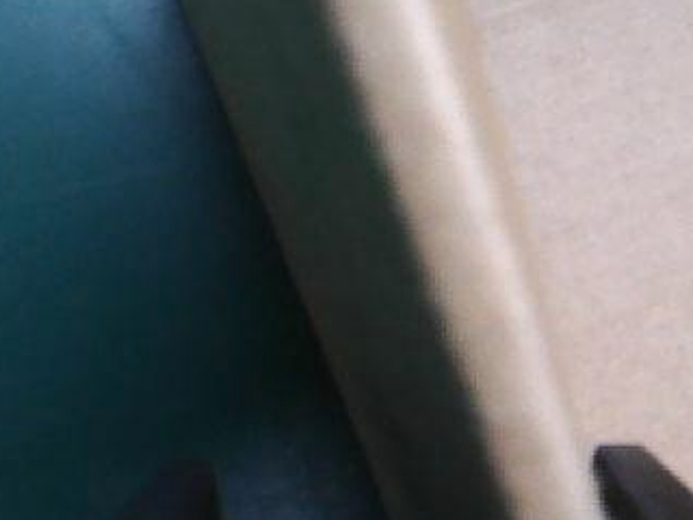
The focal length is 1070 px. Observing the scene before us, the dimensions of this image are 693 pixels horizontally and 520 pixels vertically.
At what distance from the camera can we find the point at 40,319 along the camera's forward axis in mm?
151

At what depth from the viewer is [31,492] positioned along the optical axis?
0.155 meters

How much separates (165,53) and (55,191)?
0.024m

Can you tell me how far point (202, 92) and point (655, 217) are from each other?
2.77 inches

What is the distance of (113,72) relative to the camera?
14.7 centimetres

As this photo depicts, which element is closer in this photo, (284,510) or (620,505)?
(620,505)

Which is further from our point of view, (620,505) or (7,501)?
(7,501)

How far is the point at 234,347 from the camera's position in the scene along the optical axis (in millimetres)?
155

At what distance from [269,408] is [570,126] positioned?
61 mm

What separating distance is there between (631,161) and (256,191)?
57 mm

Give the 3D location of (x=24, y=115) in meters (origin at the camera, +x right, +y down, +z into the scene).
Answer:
(-0.043, -0.019, 0.146)

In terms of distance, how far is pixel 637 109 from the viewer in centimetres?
15.9

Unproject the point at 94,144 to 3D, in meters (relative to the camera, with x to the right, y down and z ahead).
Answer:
(-0.034, -0.016, 0.148)

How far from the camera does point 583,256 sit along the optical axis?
6.34 inches

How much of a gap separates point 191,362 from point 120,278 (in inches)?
0.62

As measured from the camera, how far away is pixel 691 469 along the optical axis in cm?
17.0

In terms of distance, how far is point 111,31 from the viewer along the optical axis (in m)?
0.147

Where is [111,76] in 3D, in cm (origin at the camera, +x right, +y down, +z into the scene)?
(-3.2, -2.5, 14.7)

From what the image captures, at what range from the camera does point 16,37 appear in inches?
5.71

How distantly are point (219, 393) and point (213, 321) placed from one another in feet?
0.035
